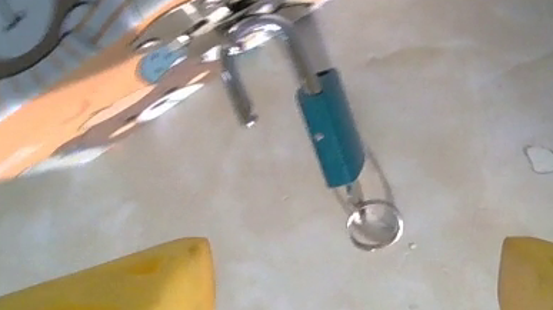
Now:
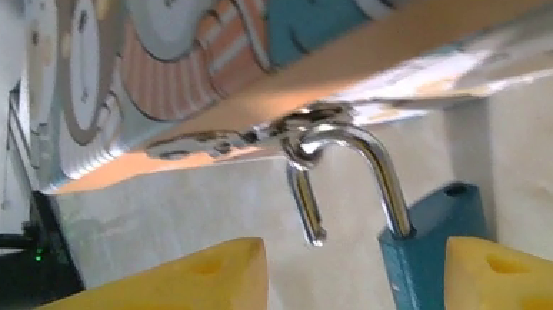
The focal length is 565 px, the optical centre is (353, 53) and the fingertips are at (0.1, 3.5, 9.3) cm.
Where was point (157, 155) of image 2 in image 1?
[135, 47]
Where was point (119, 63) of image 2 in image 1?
out of view
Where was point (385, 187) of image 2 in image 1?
[297, 62]
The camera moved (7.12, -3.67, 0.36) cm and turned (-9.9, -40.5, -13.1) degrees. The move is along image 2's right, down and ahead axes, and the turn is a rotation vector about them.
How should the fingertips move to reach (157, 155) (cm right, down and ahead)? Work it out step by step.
Same point in image 1: (135, 47)
Lens distortion: small
Corrected for the turn = (135, 47) rotated by (9.9, 40.5, 13.1) degrees = (569, -57)
Parallax in x = 569 - 157 = 412 px
Pixels from centre = 569 - 353 = 216 px
Depth = (focal length * move right - pixels from centre * move ahead) / parallax = (565 * 7.12 - 216 * 0.36) / 412 = (4022.8 - 77.76) / 412 = 3945.04 / 412 = 9.6 cm
Right of the camera = (x - centre x) * depth / focal length = (157 - 353) * 9.6 / 565 = -3.3 cm
Down from the camera = (y - centre y) * depth / focal length = (155 - 53) * 9.6 / 565 = 1.7 cm
Offset = (right, down, depth) - fingertips = (-3.3, 1.7, 9.6) - (0.1, 3.5, 9.3) = (-3.4, -1.8, 0.3) cm
Between the fingers? maybe
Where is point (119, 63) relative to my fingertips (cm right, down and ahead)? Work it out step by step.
Same point in image 1: out of view, so can't triangulate
Depth ≈ 9.1 cm
Right of the camera = (x - centre x) * depth / focal length = (119 - 353) * 9.1 / 565 = -3.8 cm
Down from the camera = (y - centre y) * depth / focal length = (63 - 53) * 9.1 / 565 = 0.2 cm
Offset = (right, down, depth) - fingertips = (-3.8, 0.2, 9.1) - (0.1, 3.5, 9.3) = (-3.9, -3.3, -0.2) cm
Between the fingers? no
